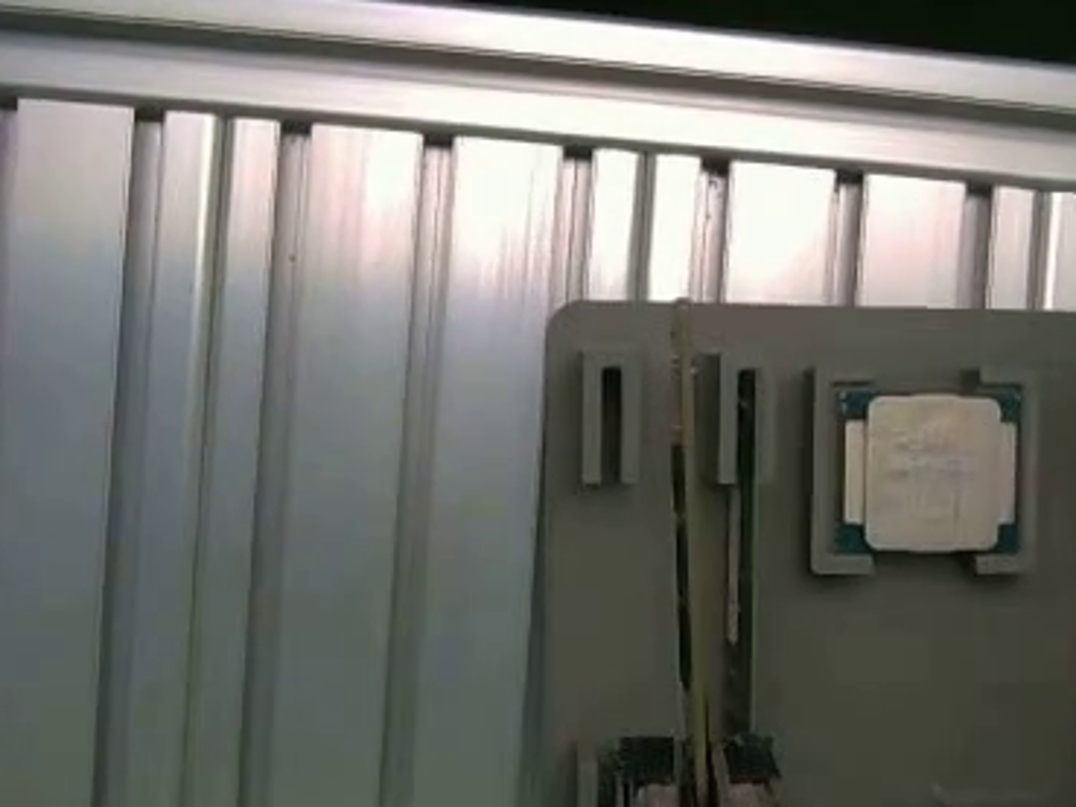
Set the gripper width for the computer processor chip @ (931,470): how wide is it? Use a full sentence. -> The real-world width of the computer processor chip @ (931,470) is close to 1.9 in.
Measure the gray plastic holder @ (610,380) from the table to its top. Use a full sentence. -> In this pose, the height of the gray plastic holder @ (610,380) is 1.1 in.
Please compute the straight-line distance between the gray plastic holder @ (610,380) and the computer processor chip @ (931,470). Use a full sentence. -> The straight-line distance between the gray plastic holder @ (610,380) and the computer processor chip @ (931,470) is 3.6 in.
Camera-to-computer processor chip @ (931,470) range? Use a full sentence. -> From the lens, the computer processor chip @ (931,470) is about 12.3 in away.
